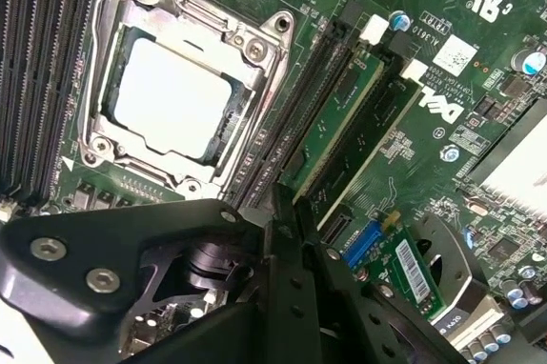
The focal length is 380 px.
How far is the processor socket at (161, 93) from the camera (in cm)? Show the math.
Actual size ≈ 7.9 cm
Edges: (89, 83), (268, 109)
Apparent size = √((268 - 89)² + (109 - 83)²) = 181 px
Depth = focal length · actual size / apparent size = 380 · 7.9 / 181 = 16.6 cm
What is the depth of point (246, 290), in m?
0.109
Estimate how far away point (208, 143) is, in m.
0.171
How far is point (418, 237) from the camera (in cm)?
16.1
